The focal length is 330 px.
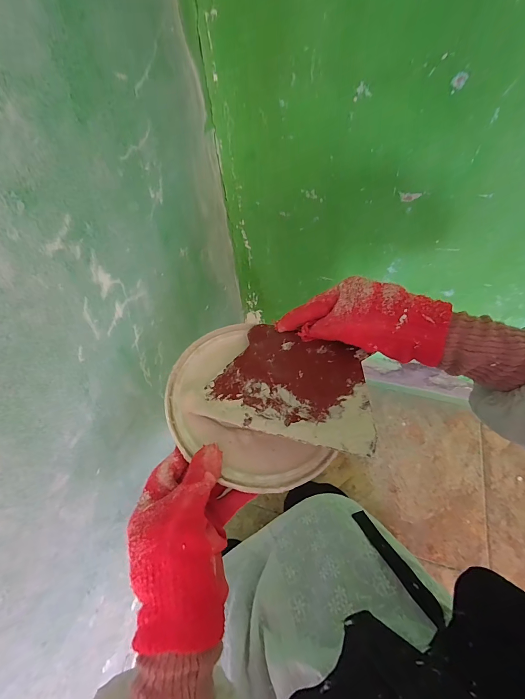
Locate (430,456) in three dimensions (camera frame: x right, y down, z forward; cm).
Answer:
(42.7, 27.4, 84.8)

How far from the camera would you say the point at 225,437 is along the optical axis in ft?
1.005

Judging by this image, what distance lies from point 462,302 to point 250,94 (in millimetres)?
538

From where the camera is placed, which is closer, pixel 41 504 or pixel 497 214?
pixel 41 504

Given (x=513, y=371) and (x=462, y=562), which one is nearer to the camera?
(x=513, y=371)

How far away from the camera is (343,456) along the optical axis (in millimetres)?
866

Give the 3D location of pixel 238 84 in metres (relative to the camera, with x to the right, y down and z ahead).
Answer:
(-0.035, -0.381, 0.479)

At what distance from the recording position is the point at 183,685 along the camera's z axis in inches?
8.38

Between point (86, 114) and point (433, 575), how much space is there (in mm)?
960

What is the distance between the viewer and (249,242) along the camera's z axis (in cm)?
70.1

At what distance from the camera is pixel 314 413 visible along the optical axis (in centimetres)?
27.7

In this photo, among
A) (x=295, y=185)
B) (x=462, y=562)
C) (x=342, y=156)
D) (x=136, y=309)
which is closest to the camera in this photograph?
(x=136, y=309)

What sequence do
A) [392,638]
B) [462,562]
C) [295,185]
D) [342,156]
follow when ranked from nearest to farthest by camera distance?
[392,638], [342,156], [295,185], [462,562]

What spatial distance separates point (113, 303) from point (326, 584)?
1.726 ft

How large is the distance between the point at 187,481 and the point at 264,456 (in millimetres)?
71

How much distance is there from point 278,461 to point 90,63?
0.390 metres

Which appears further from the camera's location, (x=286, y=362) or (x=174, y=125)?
(x=174, y=125)

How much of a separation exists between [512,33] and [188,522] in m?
0.586

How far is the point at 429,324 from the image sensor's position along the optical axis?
0.265 m

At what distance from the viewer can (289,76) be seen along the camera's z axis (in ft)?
1.488

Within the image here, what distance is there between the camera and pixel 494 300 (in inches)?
25.44

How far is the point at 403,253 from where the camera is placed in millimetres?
607

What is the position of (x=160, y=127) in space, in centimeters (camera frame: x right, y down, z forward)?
(-12.3, -27.0, 40.4)
